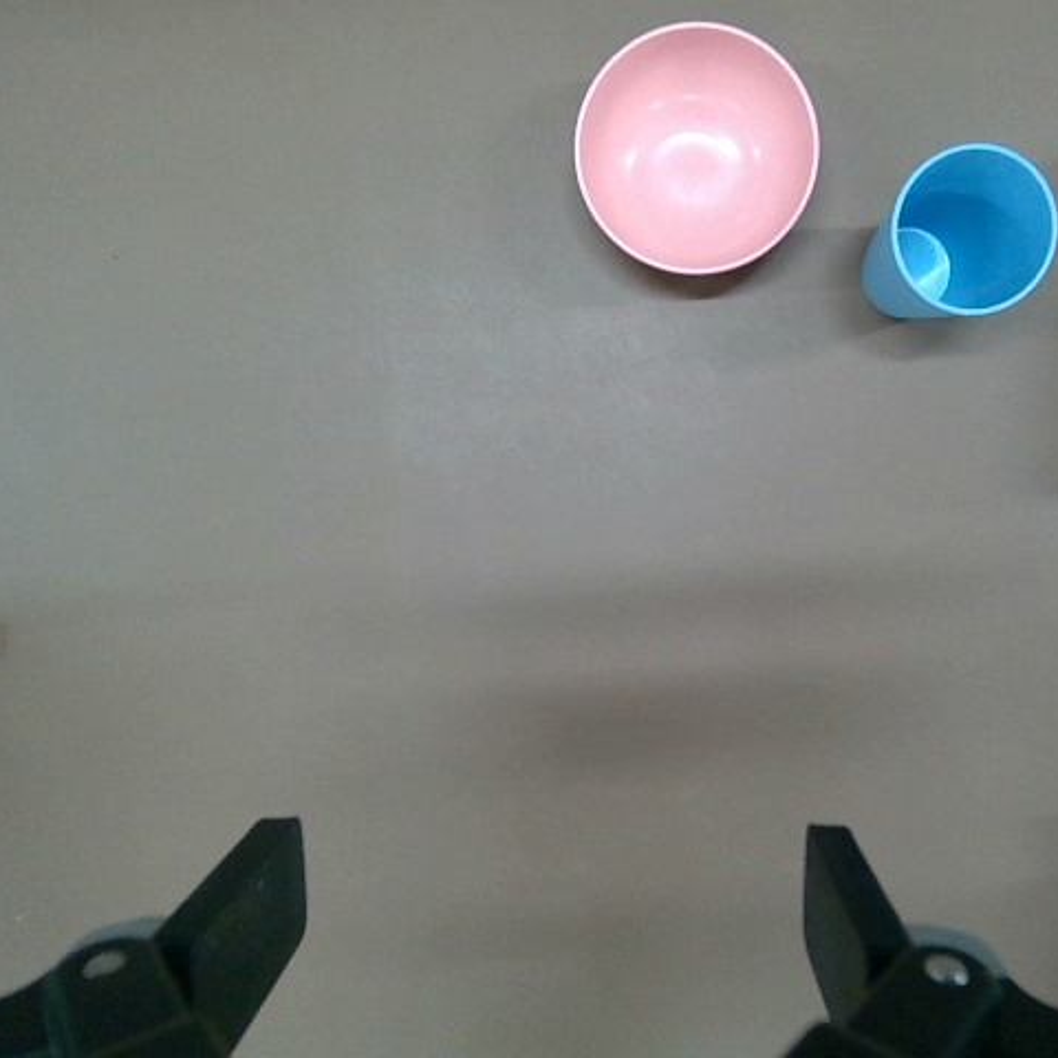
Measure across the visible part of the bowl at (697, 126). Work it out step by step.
Physical span ≈ 13.6 cm
Edges: (576, 148), (818, 148)
Span in the image = 818 - 576 = 242 px
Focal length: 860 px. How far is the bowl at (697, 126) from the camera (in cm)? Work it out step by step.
Distance from the camera = focal length × physical span / span in the image = 860 × 13.6 / 242 = 48.3 cm
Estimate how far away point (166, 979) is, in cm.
10.7
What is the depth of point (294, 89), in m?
0.519
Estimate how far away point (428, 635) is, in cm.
55.1
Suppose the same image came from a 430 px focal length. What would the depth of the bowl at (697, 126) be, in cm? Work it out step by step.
Distance from the camera = focal length × physical span / span in the image = 430 × 13.6 / 242 = 24.2 cm
